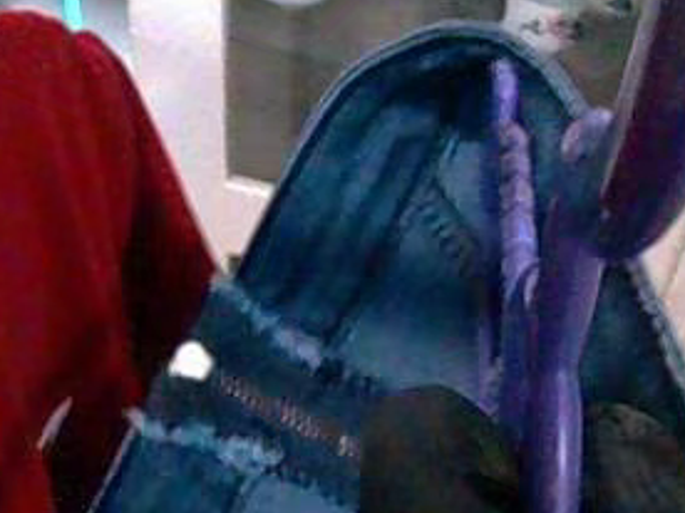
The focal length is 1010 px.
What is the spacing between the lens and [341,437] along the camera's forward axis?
22.5 centimetres

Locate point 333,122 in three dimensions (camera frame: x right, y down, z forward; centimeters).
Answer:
(-0.1, -2.7, 20.4)

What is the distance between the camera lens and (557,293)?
73 mm

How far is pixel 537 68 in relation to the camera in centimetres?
16.6

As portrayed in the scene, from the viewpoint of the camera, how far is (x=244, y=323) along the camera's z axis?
228 mm

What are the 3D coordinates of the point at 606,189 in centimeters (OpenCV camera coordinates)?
(1.7, -0.4, 6.3)

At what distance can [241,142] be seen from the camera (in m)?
0.705

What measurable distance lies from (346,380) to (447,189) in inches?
2.05

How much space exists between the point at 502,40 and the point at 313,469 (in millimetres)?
107

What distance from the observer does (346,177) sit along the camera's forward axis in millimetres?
213

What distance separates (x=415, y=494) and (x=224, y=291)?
6.24 inches

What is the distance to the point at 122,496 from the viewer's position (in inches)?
8.75

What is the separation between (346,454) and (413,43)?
0.304ft

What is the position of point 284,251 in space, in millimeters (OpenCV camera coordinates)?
(-12, -1, 225)

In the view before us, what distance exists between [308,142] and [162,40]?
44.1cm

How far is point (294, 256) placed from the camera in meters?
0.225

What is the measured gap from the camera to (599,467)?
7.7 cm
